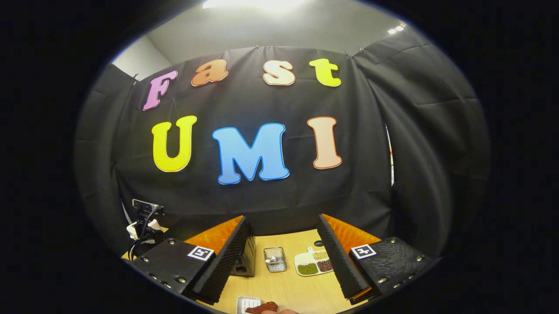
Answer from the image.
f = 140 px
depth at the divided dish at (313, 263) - 36.8 cm
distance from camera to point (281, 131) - 61.1 cm
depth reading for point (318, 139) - 62.5 cm
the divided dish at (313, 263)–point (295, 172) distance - 45.2 cm
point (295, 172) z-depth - 61.8 cm
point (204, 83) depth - 56.7 cm
